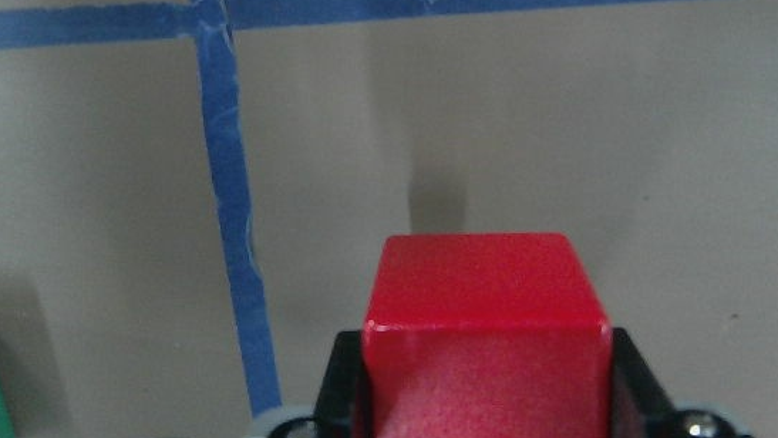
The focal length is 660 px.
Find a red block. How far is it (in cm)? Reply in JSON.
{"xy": [488, 329], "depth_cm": 13.3}
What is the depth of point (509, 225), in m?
0.199
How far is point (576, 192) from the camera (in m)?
0.197
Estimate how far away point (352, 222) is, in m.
0.194
